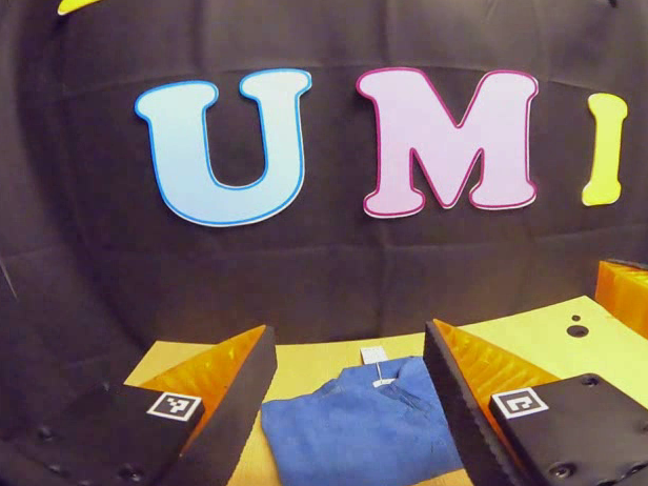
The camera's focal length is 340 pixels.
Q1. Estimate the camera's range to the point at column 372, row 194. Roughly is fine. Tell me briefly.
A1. Roughly 62 cm.

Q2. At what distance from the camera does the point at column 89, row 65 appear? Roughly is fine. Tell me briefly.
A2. Roughly 50 cm from the viewpoint.

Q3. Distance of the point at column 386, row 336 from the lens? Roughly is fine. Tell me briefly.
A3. Estimated at 78 cm.

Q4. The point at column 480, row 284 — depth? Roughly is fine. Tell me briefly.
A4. Approximately 72 cm.

